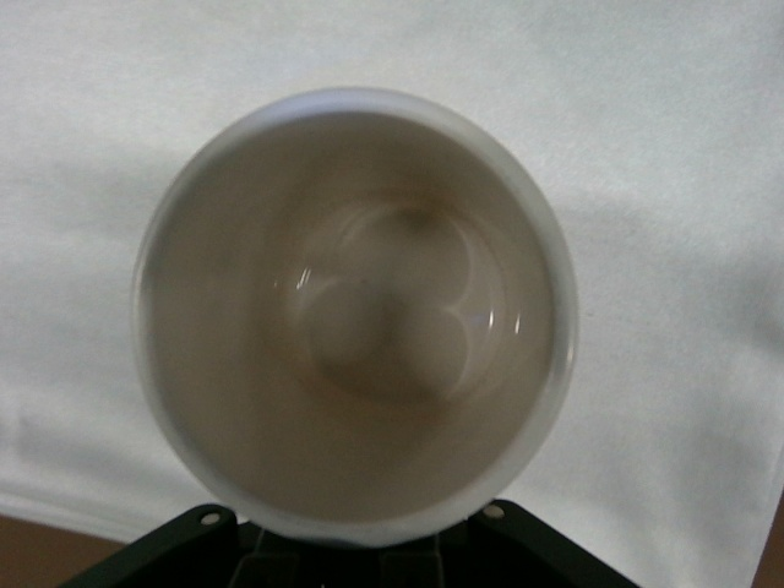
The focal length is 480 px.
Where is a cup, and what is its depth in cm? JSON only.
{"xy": [355, 303], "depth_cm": 18.1}
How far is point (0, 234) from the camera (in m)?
0.230
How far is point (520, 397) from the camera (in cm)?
12.1
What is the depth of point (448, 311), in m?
0.178
